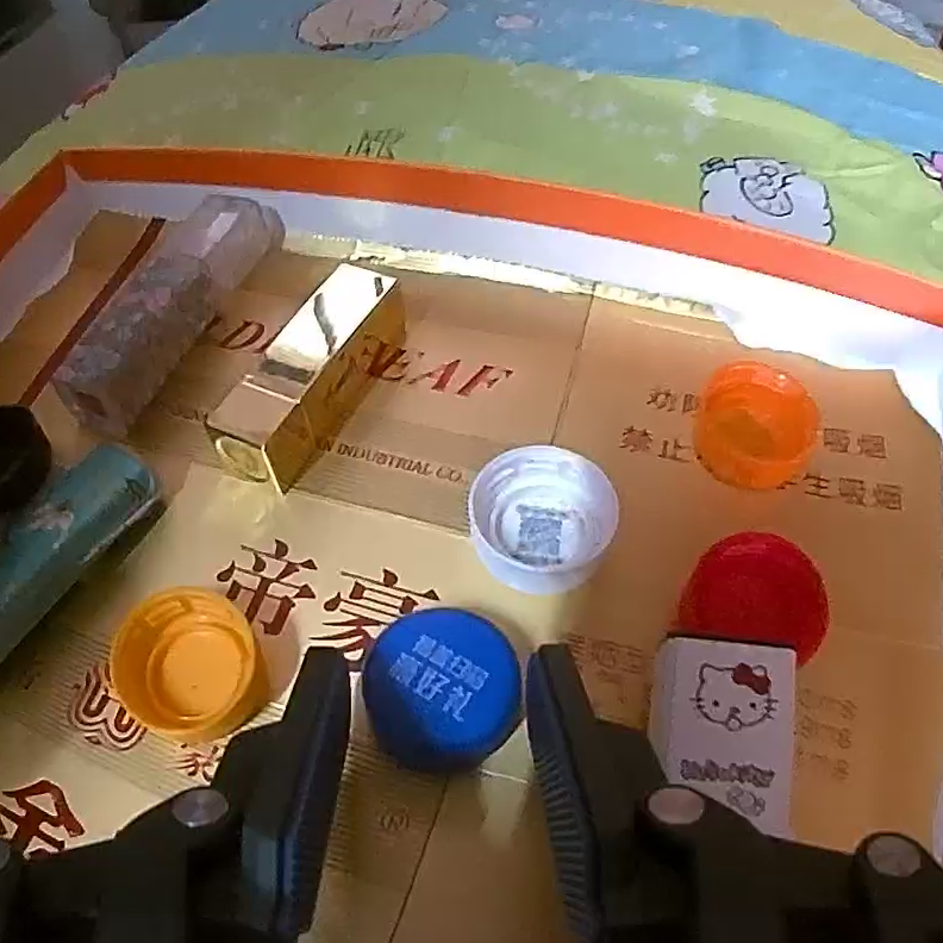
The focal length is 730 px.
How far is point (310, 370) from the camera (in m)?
0.16
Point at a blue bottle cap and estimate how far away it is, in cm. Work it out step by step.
Pixel: (441, 687)
Opposite edges: (423, 609), (462, 769)
Apparent span = sqrt((462 - 423)^2 + (769 - 609)^2) = 165 px
Actual span ≈ 3.0 cm
Distance = focal length * actual span / apparent span = 730 * 3.0 / 165 = 13.3 cm
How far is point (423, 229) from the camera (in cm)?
20.1
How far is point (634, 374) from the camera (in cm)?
18.2
